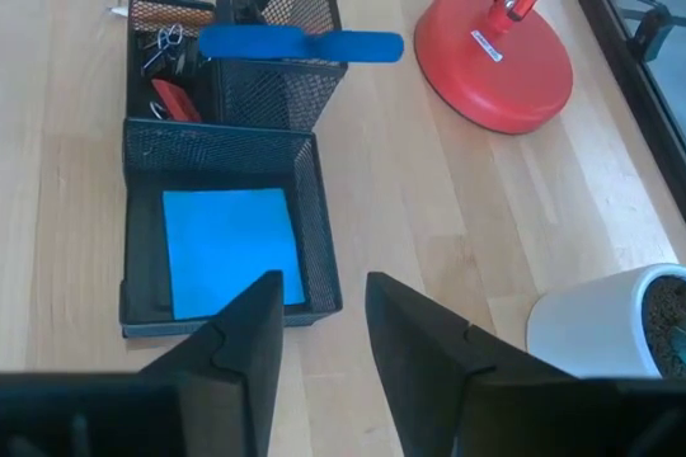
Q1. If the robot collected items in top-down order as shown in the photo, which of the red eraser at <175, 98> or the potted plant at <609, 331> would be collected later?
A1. the potted plant

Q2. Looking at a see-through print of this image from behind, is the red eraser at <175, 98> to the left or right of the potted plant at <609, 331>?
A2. right

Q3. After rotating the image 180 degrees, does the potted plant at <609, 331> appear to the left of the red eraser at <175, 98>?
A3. yes

